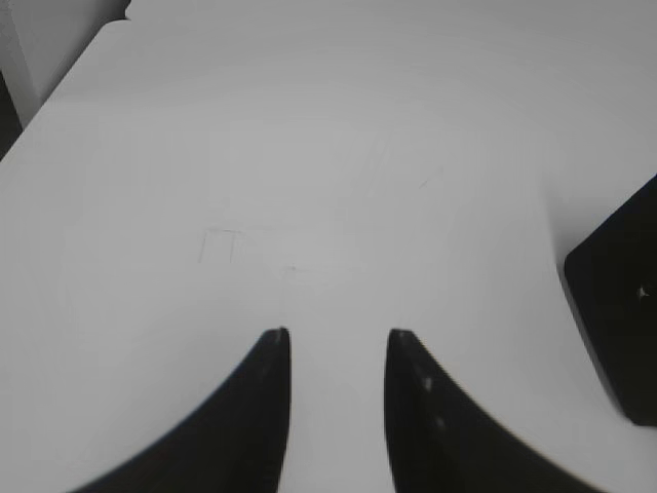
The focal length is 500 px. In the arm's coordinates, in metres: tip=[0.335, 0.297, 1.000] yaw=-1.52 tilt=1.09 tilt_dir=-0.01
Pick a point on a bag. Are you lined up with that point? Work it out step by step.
Bag: at (620, 309)
Where the gripper would land if it went straight down: below the picture
Offset right in the picture ≈ 0.203 m
Offset up in the picture ≈ 0.128 m
Picture right, in the arm's axes = (cos(yaw), sin(yaw)) = (cos(-1.52), sin(-1.52)) = (0.051, -0.999)
Picture up, in the arm's axes = (-sin(yaw), cos(yaw)) = (0.999, 0.051)
Move = offset right · picture right + offset up · picture up = 0.203 · (0.051, -0.999) + 0.128 · (0.999, 0.051) = (0.138, -0.196) m
Goal = tip + move = (0.335, 0.297) + (0.138, -0.196) = (0.473, 0.101) m
Length of the move = √(0.138² + (-0.196)²) = 0.240 m
Lined up (within 0.02 m)? 0.240 ≥ 0.02, so no
